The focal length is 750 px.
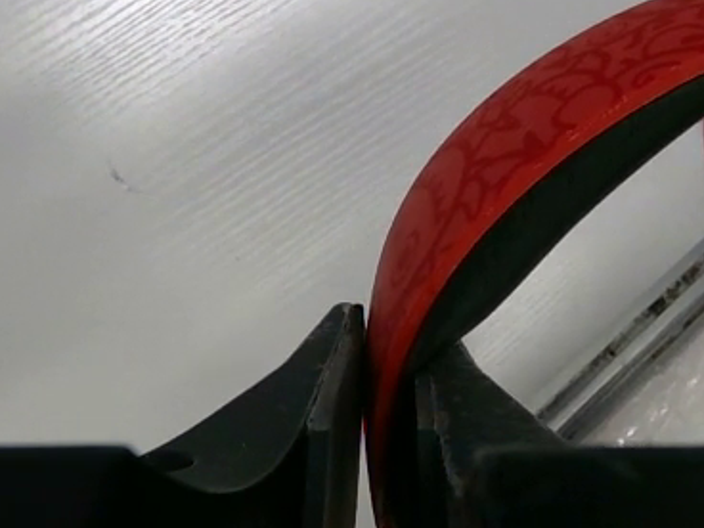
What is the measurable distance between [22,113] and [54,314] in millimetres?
79

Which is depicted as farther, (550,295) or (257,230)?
(550,295)

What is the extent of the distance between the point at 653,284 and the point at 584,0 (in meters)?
0.15

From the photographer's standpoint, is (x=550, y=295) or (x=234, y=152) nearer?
(x=234, y=152)

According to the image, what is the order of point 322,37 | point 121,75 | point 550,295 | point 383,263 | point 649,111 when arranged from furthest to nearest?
point 550,295, point 322,37, point 121,75, point 383,263, point 649,111

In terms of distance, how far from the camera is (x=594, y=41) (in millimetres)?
102

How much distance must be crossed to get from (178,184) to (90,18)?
0.245 ft

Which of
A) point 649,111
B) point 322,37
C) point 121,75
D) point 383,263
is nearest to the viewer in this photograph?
point 649,111

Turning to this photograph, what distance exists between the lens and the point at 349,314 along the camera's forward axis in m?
0.14

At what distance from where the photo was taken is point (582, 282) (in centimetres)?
35.8

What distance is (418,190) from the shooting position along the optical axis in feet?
0.38

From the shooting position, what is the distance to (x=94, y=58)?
0.31 m

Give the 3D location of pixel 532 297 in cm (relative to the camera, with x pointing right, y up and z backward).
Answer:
(8.6, -1.6, -35.1)

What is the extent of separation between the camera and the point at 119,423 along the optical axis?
30.7cm

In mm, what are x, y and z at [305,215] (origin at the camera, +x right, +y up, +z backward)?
(-20, 21, -327)

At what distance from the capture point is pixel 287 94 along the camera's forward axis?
1.067 feet

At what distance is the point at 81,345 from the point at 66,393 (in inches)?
0.75

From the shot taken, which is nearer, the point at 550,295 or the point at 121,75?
the point at 121,75

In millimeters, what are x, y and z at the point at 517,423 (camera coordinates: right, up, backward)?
(19, -18, -85)

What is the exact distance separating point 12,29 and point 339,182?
142 mm

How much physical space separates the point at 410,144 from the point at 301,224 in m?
0.06

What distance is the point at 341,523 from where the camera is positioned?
0.11 metres

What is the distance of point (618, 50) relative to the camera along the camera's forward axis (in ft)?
0.32
